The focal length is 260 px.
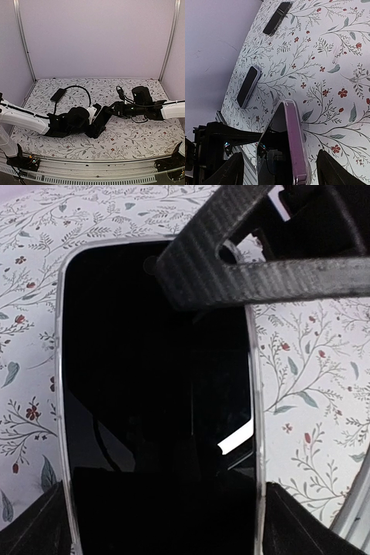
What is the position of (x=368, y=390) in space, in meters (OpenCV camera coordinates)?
(0.243, 0.027, 0.291)

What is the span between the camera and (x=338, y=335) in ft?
1.076

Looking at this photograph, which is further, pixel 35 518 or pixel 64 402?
pixel 64 402

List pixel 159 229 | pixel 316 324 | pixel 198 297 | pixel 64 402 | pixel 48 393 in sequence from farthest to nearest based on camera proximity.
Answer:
1. pixel 159 229
2. pixel 316 324
3. pixel 48 393
4. pixel 64 402
5. pixel 198 297

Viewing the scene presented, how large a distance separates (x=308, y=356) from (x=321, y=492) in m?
0.157

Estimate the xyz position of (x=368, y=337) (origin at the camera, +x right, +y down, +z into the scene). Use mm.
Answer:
(291, -50, 348)

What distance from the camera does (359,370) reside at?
1.001ft

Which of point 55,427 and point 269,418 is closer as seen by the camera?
point 55,427

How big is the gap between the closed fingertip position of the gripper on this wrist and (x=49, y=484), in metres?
0.131

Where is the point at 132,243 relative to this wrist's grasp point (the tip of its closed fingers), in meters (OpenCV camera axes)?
(-0.014, -0.102, 0.002)

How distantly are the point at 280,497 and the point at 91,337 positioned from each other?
0.290ft

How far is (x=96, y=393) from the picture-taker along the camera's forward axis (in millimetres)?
89

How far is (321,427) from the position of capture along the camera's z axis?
0.249 m

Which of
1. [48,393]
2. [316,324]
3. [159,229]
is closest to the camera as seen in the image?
[48,393]

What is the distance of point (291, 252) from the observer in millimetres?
121

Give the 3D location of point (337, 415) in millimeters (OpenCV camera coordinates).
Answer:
(172, 51, 261)

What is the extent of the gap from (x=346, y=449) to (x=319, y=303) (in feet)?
0.717

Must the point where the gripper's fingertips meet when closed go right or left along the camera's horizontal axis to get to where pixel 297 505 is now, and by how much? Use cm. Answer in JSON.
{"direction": "right", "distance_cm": 4.6}

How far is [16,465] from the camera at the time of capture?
0.563 feet

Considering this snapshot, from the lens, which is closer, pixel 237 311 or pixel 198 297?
pixel 198 297

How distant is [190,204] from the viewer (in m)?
0.431

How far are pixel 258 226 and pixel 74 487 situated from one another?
0.486 feet

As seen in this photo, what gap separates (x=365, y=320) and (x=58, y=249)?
0.485 metres

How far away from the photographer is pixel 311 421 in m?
0.250

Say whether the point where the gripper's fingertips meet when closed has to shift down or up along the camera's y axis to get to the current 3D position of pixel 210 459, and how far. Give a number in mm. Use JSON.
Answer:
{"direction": "up", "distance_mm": 19}

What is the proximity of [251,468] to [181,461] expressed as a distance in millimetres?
26

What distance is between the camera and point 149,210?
39.3 cm
